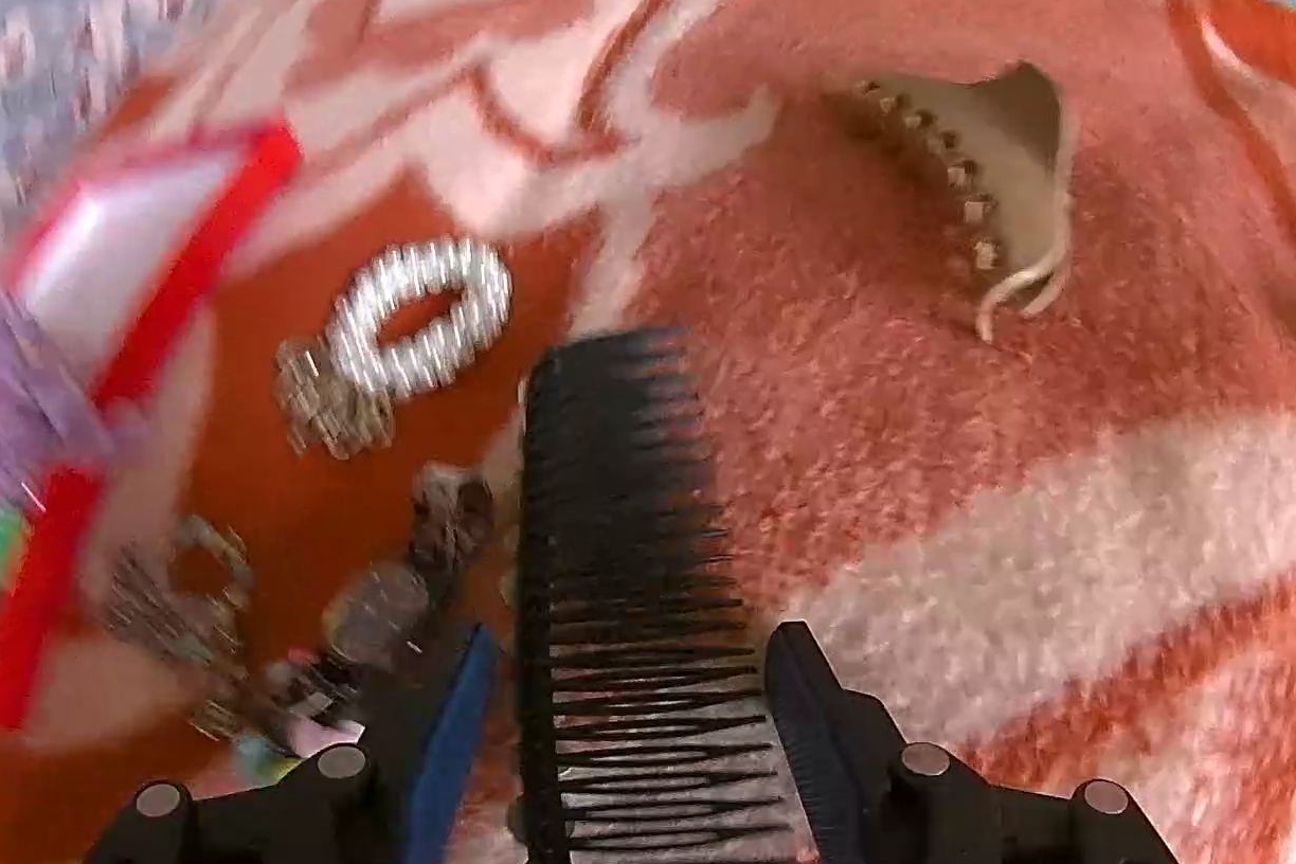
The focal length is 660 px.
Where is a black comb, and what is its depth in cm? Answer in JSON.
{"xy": [626, 590], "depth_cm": 12.6}
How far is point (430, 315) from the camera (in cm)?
20.7
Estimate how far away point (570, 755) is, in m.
0.108
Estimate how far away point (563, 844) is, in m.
0.098
